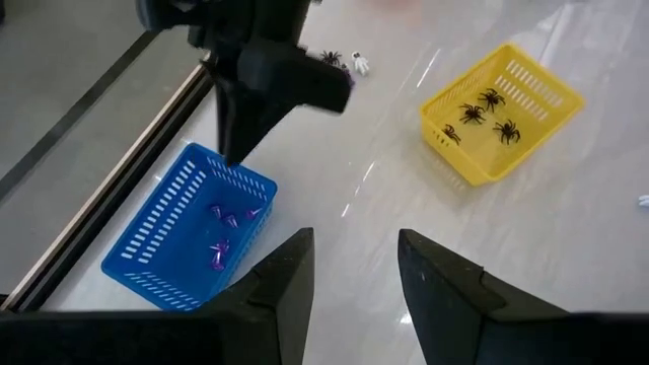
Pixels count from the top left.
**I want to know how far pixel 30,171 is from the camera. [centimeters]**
136.4 centimeters

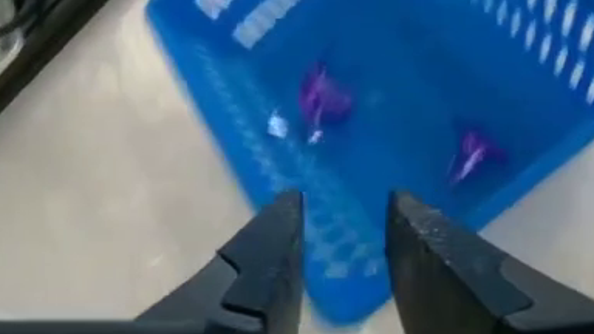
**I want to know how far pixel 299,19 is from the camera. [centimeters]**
23.5 centimeters

